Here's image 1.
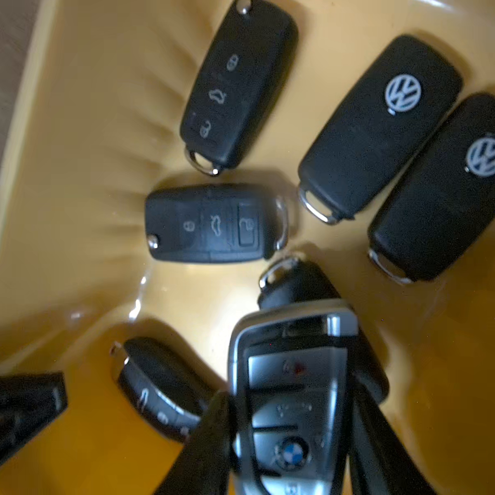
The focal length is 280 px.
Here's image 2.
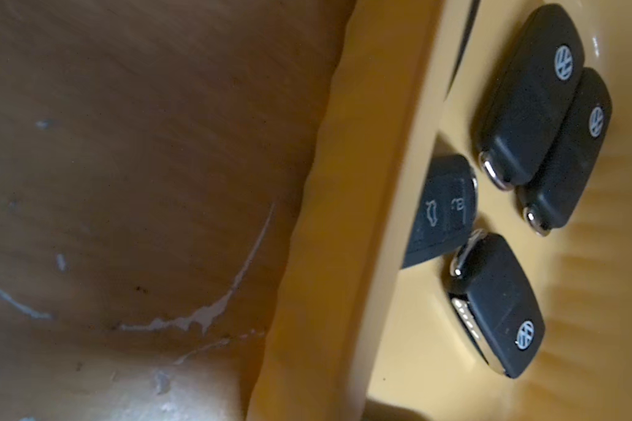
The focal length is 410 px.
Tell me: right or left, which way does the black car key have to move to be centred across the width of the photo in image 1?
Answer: left
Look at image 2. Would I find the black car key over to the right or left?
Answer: right
